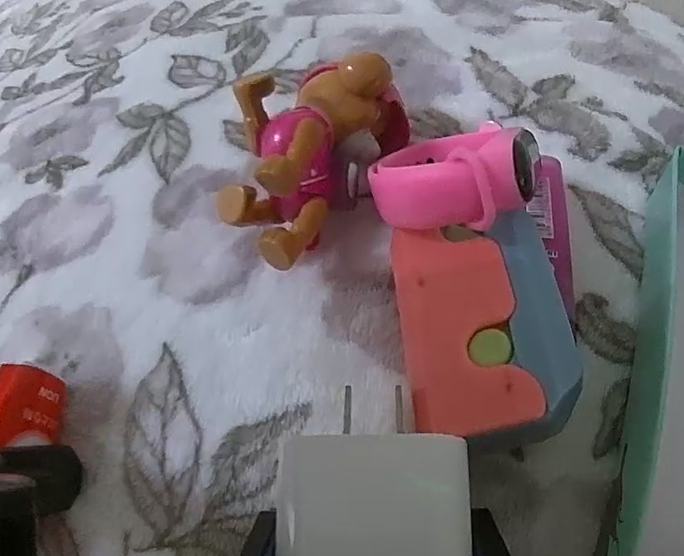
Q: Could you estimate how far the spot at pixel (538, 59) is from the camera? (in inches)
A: Depth: 8.8 in.
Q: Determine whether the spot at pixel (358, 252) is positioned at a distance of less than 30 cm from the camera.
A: Yes.
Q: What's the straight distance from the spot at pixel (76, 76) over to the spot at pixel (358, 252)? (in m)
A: Roughly 0.228 m in a straight line.
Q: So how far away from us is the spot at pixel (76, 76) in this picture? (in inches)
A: Close to 10.4 in.
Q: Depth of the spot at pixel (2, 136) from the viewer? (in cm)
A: 24.1 cm or so.
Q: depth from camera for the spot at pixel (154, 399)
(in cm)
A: Looks like 13.9 cm.
